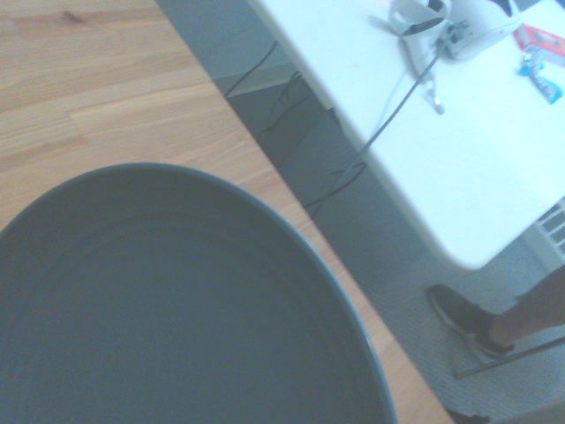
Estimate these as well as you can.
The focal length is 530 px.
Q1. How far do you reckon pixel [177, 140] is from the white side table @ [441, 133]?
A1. 40.1 centimetres

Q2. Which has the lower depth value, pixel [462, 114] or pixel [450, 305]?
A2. pixel [462, 114]

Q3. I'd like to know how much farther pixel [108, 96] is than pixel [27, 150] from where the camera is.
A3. 7.4 centimetres

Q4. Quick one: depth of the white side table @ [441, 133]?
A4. 77.7 centimetres

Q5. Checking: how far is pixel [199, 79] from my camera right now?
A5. 63.7 centimetres

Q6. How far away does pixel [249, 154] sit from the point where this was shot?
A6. 60.8 centimetres

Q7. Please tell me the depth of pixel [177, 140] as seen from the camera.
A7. 57.2 centimetres

